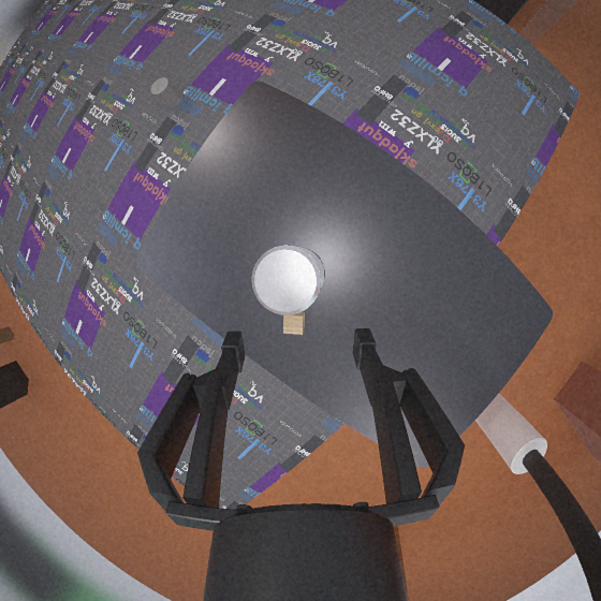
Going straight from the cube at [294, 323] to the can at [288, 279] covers 117 mm.
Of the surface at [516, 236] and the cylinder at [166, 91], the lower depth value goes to the cylinder at [166, 91].
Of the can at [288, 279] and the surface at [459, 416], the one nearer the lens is the can at [288, 279].
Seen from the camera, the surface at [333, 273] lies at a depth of 377 mm.
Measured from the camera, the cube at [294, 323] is 369 mm away.
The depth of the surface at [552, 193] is 898 mm.
